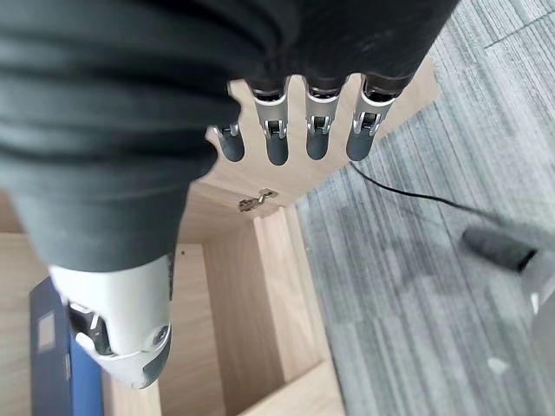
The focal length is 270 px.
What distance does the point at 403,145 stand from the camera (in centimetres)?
65.0

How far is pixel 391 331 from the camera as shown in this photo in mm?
624

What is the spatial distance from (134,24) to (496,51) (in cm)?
78.8

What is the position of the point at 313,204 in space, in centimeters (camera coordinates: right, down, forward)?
(13.9, -4.8, 78.2)

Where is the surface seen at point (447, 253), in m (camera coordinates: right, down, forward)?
(0.383, 0.069, 0.577)

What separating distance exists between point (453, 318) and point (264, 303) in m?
0.427

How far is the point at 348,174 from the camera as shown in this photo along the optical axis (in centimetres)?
72.7

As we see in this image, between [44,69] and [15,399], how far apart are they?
66.6 centimetres

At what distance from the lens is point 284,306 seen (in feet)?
2.308

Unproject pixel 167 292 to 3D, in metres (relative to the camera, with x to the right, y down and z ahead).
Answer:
(-0.026, 0.019, 0.072)

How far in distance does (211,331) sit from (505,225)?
758 millimetres

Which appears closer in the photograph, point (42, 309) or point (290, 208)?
point (42, 309)

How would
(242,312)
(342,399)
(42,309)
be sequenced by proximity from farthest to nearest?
1. (242,312)
2. (342,399)
3. (42,309)

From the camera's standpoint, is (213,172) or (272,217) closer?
(213,172)

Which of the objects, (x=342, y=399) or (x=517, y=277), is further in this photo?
(x=342, y=399)

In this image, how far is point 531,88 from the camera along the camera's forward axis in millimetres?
520

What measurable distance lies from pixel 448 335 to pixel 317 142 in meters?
0.591

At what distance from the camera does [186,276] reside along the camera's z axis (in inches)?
32.02

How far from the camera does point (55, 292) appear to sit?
451 mm

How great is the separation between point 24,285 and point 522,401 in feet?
3.099

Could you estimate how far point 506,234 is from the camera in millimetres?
523

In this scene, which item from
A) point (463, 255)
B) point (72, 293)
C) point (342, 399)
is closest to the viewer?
point (72, 293)

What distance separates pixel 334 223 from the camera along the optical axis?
2.417 ft
